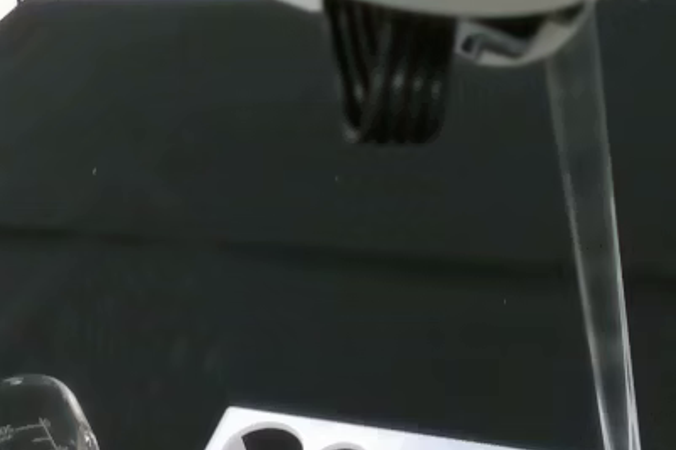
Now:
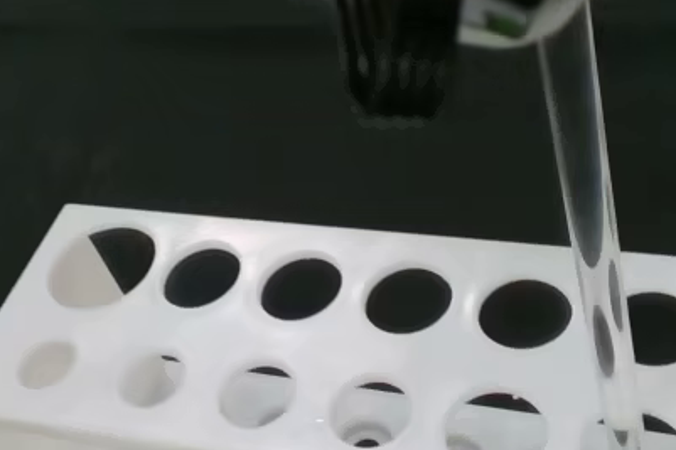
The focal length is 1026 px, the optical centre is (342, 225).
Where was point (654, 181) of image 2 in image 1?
[673, 405]
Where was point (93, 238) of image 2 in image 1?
[245, 435]
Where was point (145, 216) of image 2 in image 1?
[290, 419]
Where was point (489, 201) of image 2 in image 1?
[539, 414]
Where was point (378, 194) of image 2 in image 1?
[446, 402]
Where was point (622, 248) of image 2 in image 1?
out of view
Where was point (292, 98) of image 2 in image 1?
[371, 315]
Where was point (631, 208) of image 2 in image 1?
[654, 427]
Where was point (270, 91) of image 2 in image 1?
[352, 308]
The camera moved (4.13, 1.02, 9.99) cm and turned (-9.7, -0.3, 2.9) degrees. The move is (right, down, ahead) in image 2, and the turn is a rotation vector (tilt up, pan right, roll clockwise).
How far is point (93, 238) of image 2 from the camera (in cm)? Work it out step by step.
In image 1: (245, 435)
Lens distortion: small
Without the rotation = (245, 435) rotated by (9.7, 0.3, -2.9) degrees = (259, 263)
Parallax in x = 259 - 93 = 166 px
Pixels from centre = 259 - 342 = -83 px
Depth = (focal length * move right - pixels from centre * move ahead) / parallax = (1026 * 4.13 - (-83) * 9.99) / 166 = (4237.38 - (-829.17)) / 166 = 5066.55 / 166 = 30.5 cm
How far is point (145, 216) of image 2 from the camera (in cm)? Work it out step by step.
In image 1: (290, 419)
Lens distortion: small
Without the rotation = (290, 419) rotated by (9.7, 0.3, -2.9) degrees = (302, 245)
Parallax in x = 302 - 145 = 157 px
Pixels from centre = 302 - 342 = -40 px
Depth = (focal length * move right - pixels from centre * move ahead) / parallax = (1026 * 4.13 - (-40) * 9.99) / 157 = (4237.38 - (-399.6)) / 157 = 4636.98 / 157 = 29.5 cm
